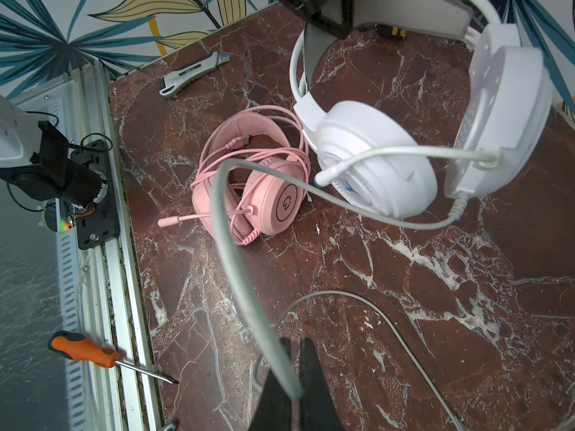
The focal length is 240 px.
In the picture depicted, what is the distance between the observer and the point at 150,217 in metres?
0.434

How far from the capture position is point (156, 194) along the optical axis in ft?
1.457

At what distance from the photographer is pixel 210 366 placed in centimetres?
35.4

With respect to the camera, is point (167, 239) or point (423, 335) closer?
point (423, 335)

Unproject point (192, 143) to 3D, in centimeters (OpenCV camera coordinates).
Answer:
(-17.8, -12.8, 46.1)

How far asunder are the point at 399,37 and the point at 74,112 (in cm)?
67.7

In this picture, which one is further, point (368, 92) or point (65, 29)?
point (65, 29)

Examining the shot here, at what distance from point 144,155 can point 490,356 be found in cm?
61.8

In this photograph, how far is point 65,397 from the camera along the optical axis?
37.2 centimetres

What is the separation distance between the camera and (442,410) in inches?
11.59

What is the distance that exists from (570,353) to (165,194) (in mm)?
610

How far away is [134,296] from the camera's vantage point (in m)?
0.400

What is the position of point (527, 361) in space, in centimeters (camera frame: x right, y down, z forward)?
(29.3, 16.6, 29.1)

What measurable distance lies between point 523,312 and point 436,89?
336 mm

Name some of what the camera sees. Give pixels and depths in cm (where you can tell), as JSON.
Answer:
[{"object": "mic boom", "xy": [331, 175], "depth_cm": 16.3}, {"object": "white cable", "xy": [225, 231]}]

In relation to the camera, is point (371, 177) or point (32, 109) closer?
point (371, 177)

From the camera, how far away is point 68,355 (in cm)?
35.7

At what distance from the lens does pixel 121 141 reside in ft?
1.612
